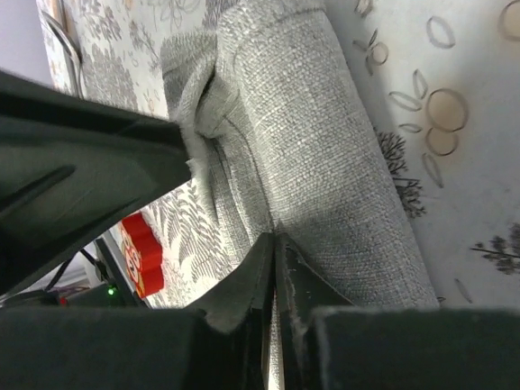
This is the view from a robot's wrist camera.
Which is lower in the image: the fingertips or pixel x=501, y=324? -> Pixel x=501, y=324
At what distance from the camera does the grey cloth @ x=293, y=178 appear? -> About 11.5 centimeters
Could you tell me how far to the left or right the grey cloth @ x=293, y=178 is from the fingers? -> Right: 0.6 centimeters
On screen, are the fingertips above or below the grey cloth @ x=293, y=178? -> Below
